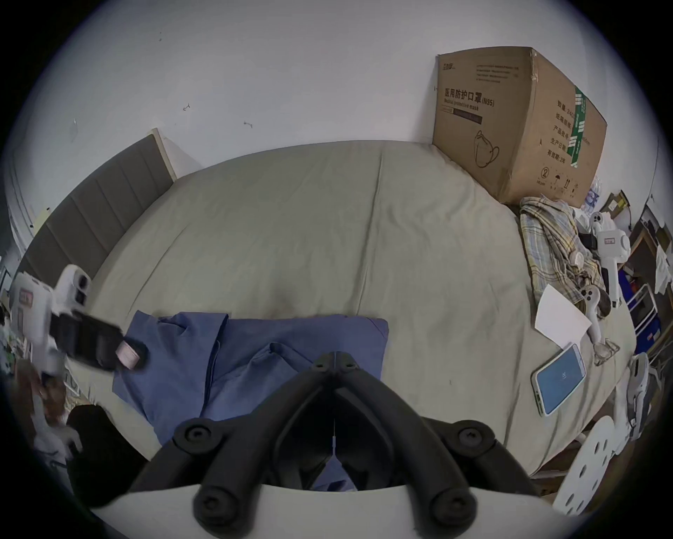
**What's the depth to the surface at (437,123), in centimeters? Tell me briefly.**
The z-distance from the camera to the surface at (437,123) is 70.8 centimeters.

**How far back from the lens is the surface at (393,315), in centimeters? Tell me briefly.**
The surface at (393,315) has a depth from the camera of 24.8 centimeters.

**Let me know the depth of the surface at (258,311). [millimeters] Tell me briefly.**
The surface at (258,311) sits 265 millimeters from the camera.

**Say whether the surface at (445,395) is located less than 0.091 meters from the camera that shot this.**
No.

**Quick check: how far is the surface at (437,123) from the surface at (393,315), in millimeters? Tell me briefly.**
The real-world distance between the surface at (437,123) and the surface at (393,315) is approximately 981 millimeters.

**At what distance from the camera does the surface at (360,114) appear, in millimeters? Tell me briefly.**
From the lens, the surface at (360,114) is about 736 millimeters away.

